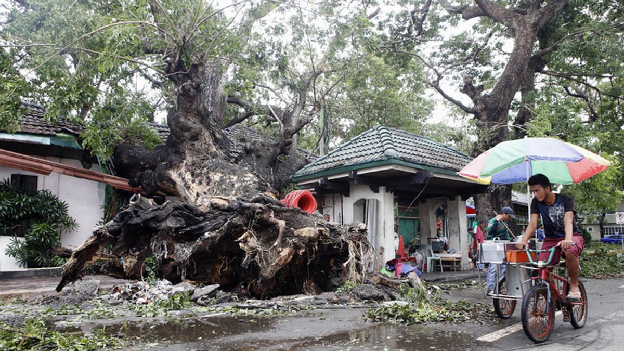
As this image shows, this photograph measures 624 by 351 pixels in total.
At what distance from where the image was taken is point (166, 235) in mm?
8891

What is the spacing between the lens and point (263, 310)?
23.5 feet

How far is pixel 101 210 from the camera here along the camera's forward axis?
46.8ft

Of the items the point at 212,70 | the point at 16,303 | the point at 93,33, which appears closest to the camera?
the point at 16,303

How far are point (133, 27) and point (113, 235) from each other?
5082mm

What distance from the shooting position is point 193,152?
1244 cm

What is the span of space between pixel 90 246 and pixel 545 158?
8.06m

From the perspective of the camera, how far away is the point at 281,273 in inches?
361

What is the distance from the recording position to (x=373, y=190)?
457 inches

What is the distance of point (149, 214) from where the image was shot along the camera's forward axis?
8.80m

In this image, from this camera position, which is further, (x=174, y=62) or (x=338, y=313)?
(x=174, y=62)

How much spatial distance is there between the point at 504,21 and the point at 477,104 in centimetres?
309

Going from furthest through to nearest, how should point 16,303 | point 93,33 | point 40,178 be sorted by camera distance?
point 40,178 → point 93,33 → point 16,303

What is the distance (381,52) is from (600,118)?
9.98 m

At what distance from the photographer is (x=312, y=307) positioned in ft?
24.6

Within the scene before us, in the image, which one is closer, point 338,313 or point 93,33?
point 338,313

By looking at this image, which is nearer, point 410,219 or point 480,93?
point 410,219

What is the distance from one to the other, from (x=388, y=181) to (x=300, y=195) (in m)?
2.30

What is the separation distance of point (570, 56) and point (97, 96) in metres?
15.2

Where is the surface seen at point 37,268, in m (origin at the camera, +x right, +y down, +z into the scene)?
(-7.47, 2.53, 12.34)

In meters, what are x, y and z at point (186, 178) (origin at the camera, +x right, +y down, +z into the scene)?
(-3.35, 0.08, 12.11)

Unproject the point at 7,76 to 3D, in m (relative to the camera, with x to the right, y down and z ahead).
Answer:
(-7.24, -2.36, 10.76)

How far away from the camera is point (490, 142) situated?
49.7 feet
